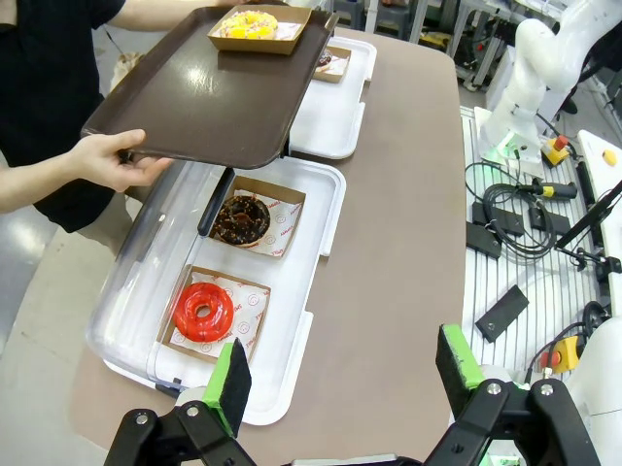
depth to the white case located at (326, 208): 619 mm
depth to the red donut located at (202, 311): 507 mm
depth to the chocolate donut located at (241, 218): 575 mm
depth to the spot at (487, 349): 661 mm
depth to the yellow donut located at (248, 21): 499 mm
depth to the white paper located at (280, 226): 595 mm
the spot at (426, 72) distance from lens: 863 mm
